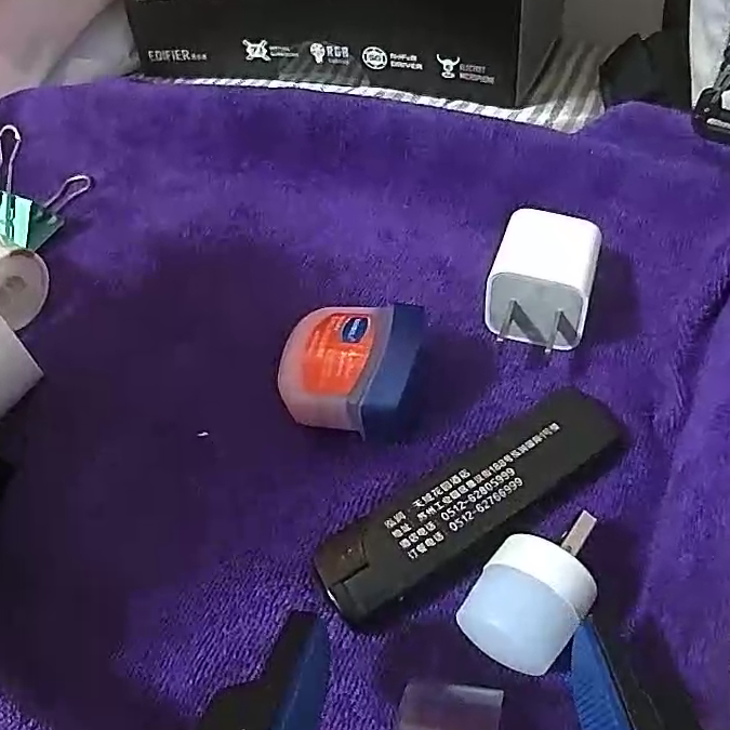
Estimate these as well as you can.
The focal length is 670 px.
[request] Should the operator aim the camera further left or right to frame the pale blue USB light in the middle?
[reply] Right
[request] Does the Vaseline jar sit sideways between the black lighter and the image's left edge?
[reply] Yes
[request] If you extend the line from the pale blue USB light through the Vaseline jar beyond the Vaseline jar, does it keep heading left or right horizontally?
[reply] Left
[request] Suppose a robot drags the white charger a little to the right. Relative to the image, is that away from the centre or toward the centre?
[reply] Away from the centre
